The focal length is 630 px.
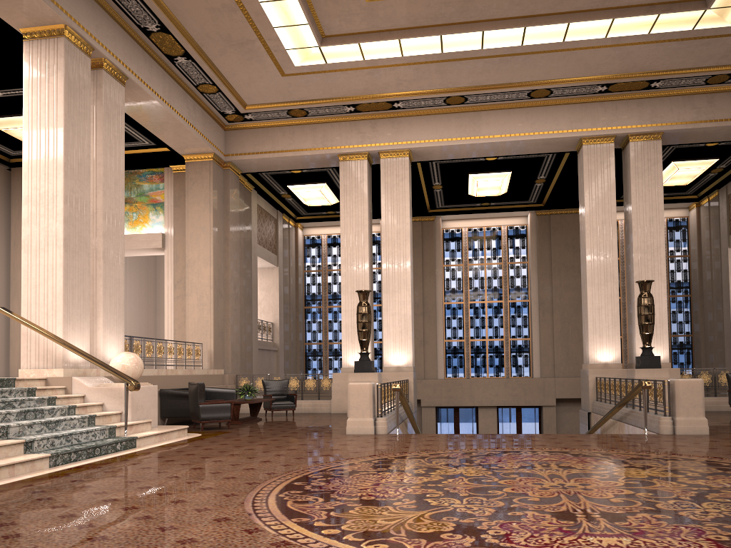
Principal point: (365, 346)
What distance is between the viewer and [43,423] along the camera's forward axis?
753 cm

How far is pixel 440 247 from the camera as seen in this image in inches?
861

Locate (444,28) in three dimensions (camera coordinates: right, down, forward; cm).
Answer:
(148, -597, 1180)

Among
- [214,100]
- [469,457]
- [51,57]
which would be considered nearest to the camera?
[469,457]

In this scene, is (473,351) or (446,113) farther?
(473,351)

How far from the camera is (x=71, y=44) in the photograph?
32.2ft

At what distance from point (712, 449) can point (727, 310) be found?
13.3 metres

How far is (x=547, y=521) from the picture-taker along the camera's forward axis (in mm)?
4079

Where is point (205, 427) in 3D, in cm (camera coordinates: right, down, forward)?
(-291, 149, 1149)

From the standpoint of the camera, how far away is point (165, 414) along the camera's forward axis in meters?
12.0

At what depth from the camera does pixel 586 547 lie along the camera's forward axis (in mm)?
3462

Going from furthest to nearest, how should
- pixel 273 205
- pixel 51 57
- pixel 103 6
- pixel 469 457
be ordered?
pixel 273 205 > pixel 103 6 > pixel 51 57 > pixel 469 457

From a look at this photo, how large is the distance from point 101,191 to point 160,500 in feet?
24.4

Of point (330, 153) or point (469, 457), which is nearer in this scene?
point (469, 457)

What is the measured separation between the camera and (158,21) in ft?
36.5

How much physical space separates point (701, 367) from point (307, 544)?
20.1m

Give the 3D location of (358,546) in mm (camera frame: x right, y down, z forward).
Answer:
(-42, 1131, 3542)

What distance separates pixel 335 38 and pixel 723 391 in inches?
599

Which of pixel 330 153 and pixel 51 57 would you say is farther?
pixel 330 153

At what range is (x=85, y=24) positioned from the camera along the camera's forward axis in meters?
10.0

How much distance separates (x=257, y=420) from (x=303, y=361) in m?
9.98

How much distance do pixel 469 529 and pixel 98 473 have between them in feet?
13.4

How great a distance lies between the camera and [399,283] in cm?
1520
